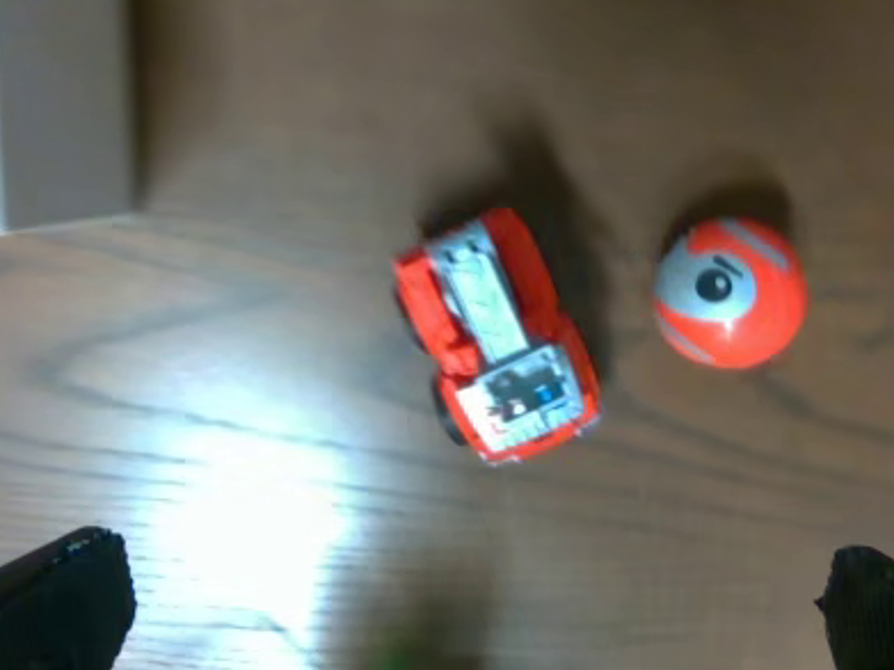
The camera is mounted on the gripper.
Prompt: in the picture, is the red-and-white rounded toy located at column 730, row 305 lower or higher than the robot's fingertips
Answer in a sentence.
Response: The red-and-white rounded toy located at column 730, row 305 is higher in the picture.

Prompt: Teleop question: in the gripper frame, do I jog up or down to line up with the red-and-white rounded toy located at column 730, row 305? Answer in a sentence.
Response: Go down.

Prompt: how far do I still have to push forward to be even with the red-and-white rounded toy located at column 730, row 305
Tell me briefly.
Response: Still 17.6 centimeters.

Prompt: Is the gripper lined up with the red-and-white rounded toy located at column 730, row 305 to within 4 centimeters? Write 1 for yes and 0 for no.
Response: 0

